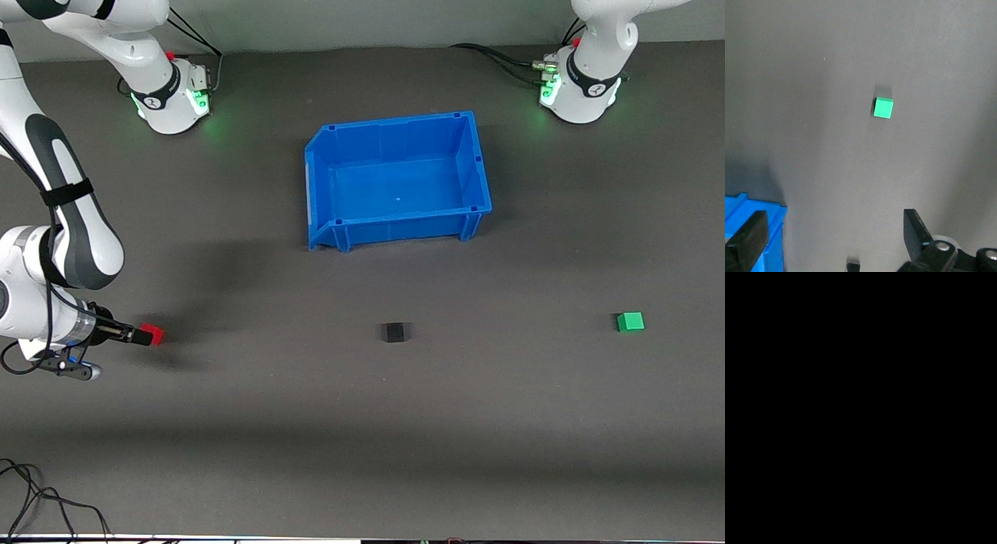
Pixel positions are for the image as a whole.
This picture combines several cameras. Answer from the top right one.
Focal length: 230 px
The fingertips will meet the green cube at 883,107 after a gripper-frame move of 7.6 cm to the right, 9.5 cm up and 32.8 cm forward.
